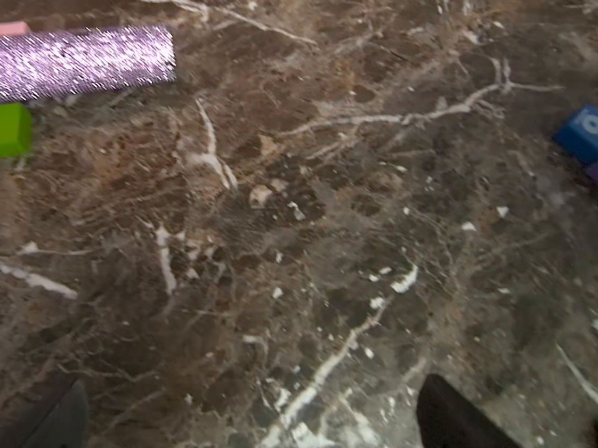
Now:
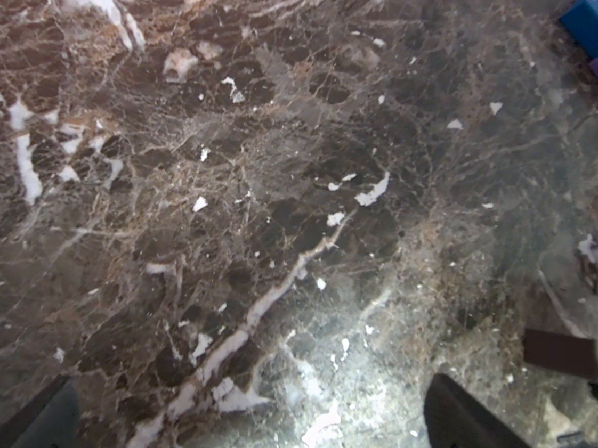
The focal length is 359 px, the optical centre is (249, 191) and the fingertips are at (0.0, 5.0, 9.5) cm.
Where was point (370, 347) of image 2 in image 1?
[412, 405]
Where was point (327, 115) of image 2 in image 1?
[365, 224]
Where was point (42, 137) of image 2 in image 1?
[175, 249]
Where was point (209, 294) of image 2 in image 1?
[286, 359]
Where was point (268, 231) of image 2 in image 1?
[327, 312]
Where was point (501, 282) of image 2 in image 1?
[522, 354]
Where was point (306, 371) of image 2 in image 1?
[362, 422]
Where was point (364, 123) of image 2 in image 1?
[394, 229]
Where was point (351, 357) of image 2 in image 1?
[397, 413]
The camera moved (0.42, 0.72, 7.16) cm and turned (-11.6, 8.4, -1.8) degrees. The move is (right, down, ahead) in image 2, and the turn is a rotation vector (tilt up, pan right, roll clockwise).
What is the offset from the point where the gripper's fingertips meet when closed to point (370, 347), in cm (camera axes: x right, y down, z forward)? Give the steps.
In image 1: (412, 405)
Lens distortion: small, but non-square pixels can throw off triangulation
Estimated depth ≈ 14.8 cm
Right of the camera ≈ 5.0 cm
Down from the camera ≈ 6.0 cm
From the fingertips = (right, down, depth) - fingertips = (5.0, 6.0, 14.8) - (0.0, 5.0, 9.5) = (5.0, 1.0, 5.3) cm
Would the fingertips close on that exact spot? no
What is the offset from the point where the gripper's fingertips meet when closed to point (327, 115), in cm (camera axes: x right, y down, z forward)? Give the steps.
In image 1: (365, 224)
Lens distortion: small, but non-square pixels can throw off triangulation
Estimated depth ≈ 16.6 cm
Right of the camera ≈ 3.6 cm
Down from the camera ≈ -3.3 cm
From the fingertips = (right, down, depth) - fingertips = (3.6, -3.3, 16.6) - (0.0, 5.0, 9.5) = (3.6, -8.3, 7.1) cm
Would the fingertips close on that exact spot? no
